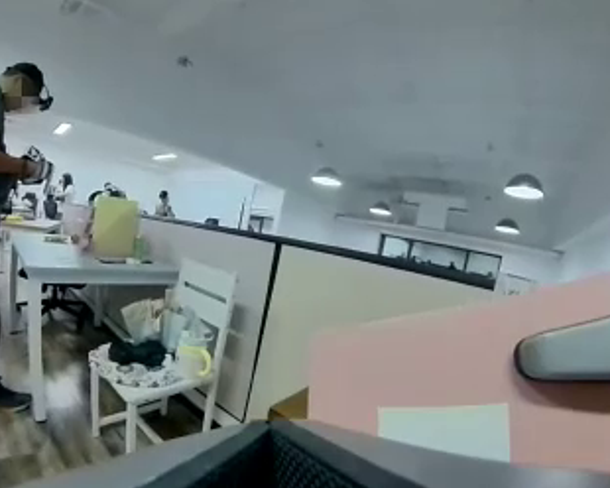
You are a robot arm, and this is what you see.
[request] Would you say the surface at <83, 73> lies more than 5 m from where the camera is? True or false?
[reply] false
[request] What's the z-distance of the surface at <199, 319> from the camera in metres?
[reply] approx. 1.15 m
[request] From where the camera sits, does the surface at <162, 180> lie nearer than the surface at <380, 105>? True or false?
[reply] false
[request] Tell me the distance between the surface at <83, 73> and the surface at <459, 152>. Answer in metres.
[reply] approx. 5.72 m
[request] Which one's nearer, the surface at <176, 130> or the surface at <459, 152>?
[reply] the surface at <176, 130>
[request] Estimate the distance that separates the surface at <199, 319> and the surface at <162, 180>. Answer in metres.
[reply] approx. 5.11 m
